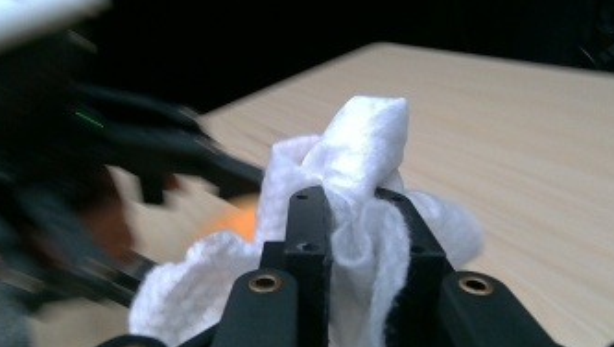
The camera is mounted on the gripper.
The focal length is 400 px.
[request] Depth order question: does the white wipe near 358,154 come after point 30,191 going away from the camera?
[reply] no
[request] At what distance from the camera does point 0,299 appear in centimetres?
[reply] 131.6 centimetres
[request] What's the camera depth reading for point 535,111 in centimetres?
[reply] 41.8 centimetres
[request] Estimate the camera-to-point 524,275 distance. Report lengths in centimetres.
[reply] 24.5 centimetres
